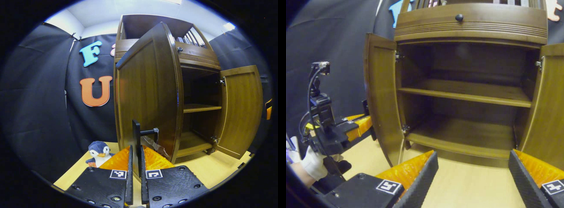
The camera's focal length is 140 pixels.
depth gap pixel column 425, row 115 vs the cabinet at column 472, row 24: 54.2 cm
camera-nearest of pixel column 447, row 29 and pixel column 427, row 111: pixel column 447, row 29
3D dist pixel column 425, row 115 to the cabinet at column 472, row 24: 66.9 cm
point-to-point distance pixel column 427, row 111–pixel column 493, row 120: 43.3 cm
pixel column 504, row 138 z-depth: 60.8 cm
dist pixel column 502, row 156 to pixel column 494, row 64: 54.8 cm
farther from viewpoint pixel column 494, row 64 vs pixel column 502, row 156: pixel column 494, row 64
pixel column 493, row 120 camera range: 78.0 cm
